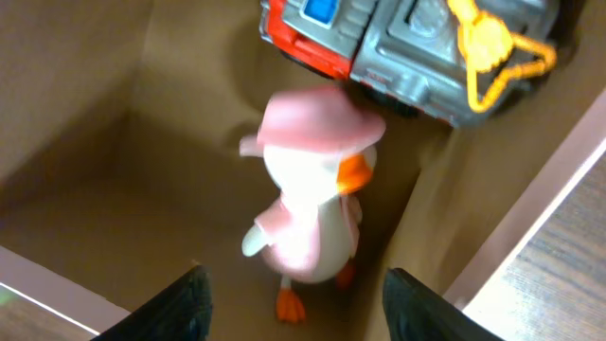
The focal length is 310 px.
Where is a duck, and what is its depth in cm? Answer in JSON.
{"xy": [316, 137], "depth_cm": 13.1}
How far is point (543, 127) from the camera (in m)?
0.08
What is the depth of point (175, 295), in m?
0.07
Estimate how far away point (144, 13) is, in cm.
17.6
